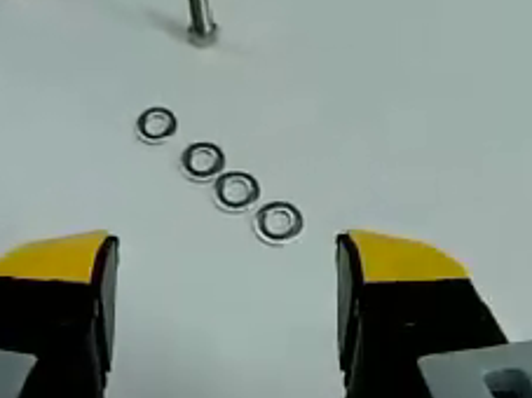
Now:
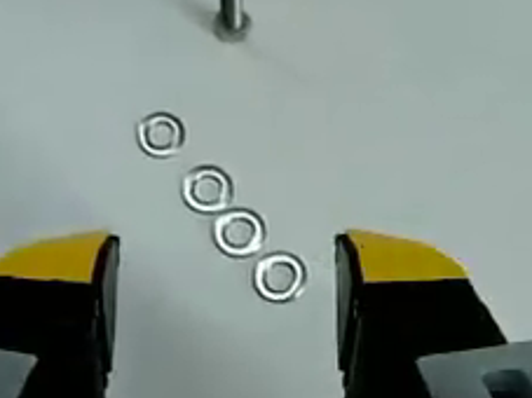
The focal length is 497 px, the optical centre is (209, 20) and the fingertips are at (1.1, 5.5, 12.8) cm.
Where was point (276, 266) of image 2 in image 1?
[272, 215]
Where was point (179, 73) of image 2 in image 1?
[162, 75]
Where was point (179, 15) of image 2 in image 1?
[155, 31]
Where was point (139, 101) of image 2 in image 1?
[131, 104]
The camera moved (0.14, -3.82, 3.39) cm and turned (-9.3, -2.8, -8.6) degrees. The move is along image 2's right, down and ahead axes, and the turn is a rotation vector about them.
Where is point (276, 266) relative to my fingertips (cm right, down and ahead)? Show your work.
In image 1: (272, 215)
Lens distortion: too large to triangulate
Estimated depth ≈ 16.5 cm
Right of the camera ≈ 2.4 cm
Down from the camera ≈ 9.0 cm
From the fingertips = (right, down, depth) − fingertips = (2.4, 9.0, 16.5) − (1.1, 5.5, 12.8) = (1.3, 3.5, 3.7) cm
Between the fingers? no
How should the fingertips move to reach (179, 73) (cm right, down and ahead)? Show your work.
In image 1: (162, 75)
Lens distortion: small
Corrected for the turn = (162, 75) rotated by (9.3, 2.8, 8.6) degrees = (185, -11)
Parallax in y = -11 − 73 = -84 px
Pixels from centre = -11 − 20 = -31 px
Depth = (focal length × move down − pixels from centre × move ahead) / parallax = (497 × (-3.82) − (-31) × 3.39) / (-84) = (-1898.54 − (-105.09)) / (-84) = -1793.45 / (-84) = 21.4 cm
Right of the camera = (x − centre x) × depth / focal length = (179 − 209) × 21.4 / 497 = -1.3 cm
Down from the camera = (y − centre y) × depth / focal length = (73 − 20) × 21.4 / 497 = 2.3 cm
From the fingertips = (right, down, depth) − fingertips = (-1.3, 2.3, 21.4) − (1.1, 5.5, 12.8) = (-2.4, -3.2, 8.6) cm
Between the fingers? no
